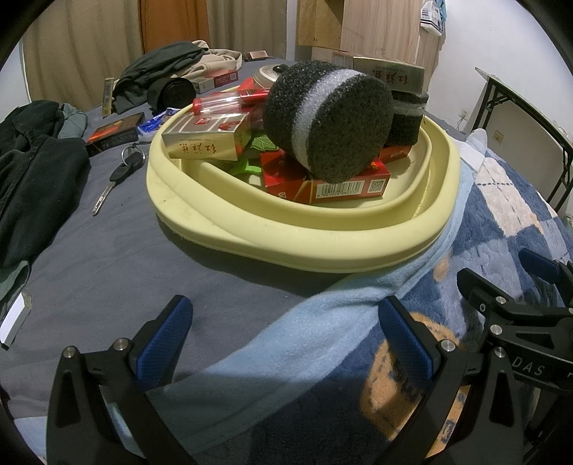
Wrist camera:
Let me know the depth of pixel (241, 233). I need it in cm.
9.0 centimeters
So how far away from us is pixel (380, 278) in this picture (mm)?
94 millimeters
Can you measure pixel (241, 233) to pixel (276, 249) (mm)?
16 millimeters
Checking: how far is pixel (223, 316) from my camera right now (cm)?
9.8 centimeters
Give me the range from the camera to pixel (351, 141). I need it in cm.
9.2 centimeters
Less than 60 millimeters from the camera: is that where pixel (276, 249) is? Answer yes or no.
no
